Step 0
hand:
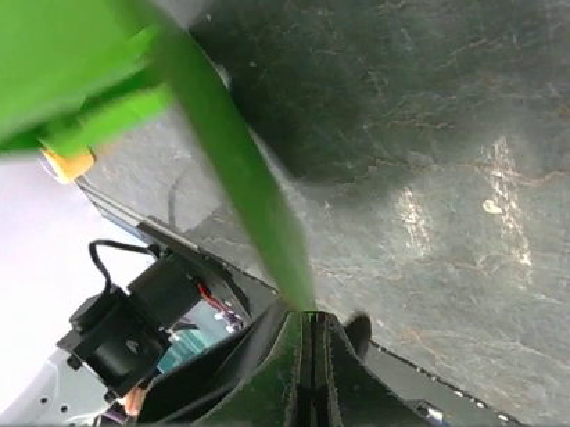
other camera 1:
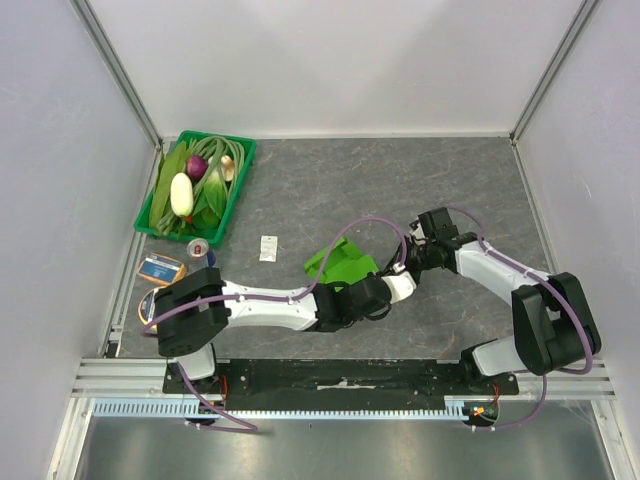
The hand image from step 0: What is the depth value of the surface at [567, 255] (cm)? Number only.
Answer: 16.1
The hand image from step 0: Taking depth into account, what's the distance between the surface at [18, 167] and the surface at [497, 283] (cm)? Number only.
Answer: 70.3
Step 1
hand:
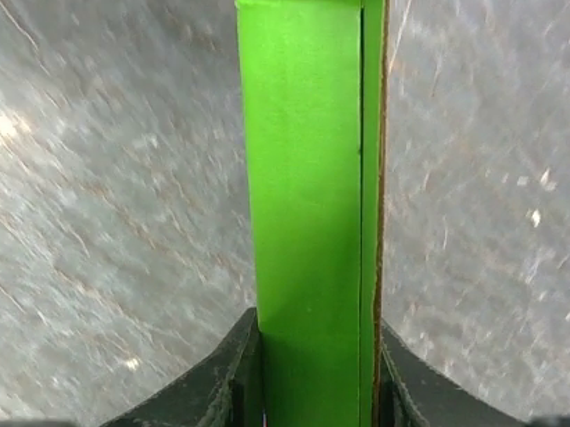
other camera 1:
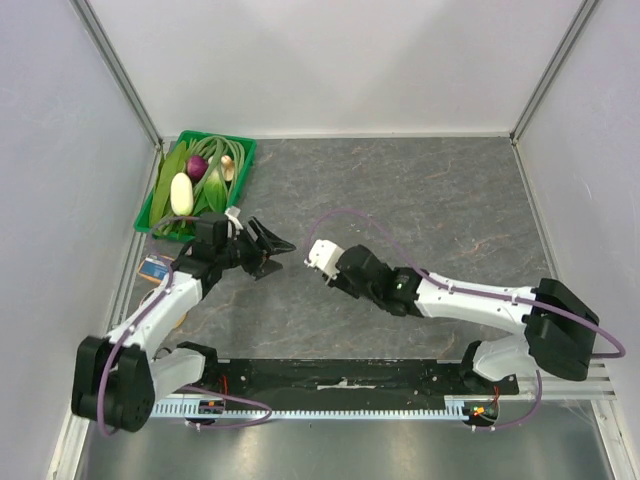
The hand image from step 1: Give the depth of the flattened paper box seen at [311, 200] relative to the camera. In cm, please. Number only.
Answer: 10.8
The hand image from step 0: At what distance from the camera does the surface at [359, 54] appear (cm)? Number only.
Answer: 17.4
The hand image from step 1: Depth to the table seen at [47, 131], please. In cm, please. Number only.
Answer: 22.6
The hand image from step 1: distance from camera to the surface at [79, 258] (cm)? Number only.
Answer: 22.6
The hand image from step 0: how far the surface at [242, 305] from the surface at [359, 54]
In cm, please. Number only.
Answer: 36.1
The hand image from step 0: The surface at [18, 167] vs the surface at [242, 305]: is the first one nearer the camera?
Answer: No
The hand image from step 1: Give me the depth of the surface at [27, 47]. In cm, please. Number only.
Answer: 22.6
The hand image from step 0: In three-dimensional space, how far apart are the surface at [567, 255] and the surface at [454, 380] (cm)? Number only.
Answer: 15.1
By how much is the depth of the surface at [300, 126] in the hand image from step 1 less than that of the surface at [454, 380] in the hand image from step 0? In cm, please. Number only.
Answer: 18.6
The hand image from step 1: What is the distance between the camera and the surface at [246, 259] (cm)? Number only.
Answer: 24.8
